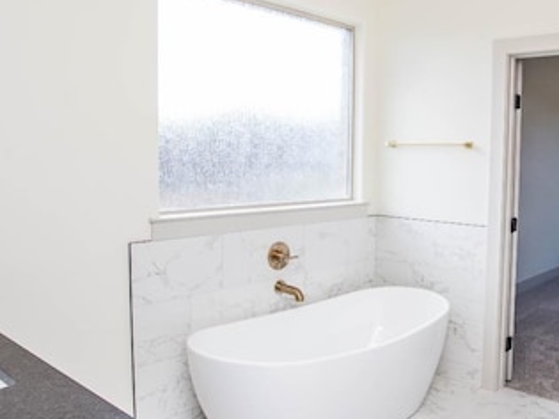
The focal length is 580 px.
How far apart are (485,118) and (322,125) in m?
1.02

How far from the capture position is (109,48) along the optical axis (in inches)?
105

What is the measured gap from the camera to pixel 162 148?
2.95 metres

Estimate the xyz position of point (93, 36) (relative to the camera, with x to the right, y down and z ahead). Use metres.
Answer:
(-0.76, -0.73, 2.61)

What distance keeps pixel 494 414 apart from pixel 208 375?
1565 mm

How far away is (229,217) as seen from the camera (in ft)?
10.1

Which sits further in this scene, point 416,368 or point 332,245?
point 332,245

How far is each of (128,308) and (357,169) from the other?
67.2 inches

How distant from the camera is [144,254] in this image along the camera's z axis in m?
2.81

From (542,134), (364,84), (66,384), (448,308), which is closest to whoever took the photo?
(66,384)

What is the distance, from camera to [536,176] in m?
5.56

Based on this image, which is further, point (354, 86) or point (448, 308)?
point (354, 86)

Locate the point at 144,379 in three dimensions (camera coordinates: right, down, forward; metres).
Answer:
(-0.60, 0.78, 2.85)

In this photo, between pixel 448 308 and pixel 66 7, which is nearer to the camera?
pixel 66 7

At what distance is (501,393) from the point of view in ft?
10.8

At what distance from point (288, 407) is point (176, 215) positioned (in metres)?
1.06

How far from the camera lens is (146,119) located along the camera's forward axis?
2785 mm

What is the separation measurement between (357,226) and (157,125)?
1.50m

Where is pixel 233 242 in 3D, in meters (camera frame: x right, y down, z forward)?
(-0.22, 0.17, 3.12)

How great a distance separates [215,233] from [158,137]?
1.79ft

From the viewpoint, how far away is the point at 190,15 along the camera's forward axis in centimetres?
301

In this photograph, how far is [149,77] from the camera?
2780 millimetres

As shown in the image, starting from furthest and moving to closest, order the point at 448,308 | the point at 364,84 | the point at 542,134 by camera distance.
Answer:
the point at 542,134, the point at 364,84, the point at 448,308
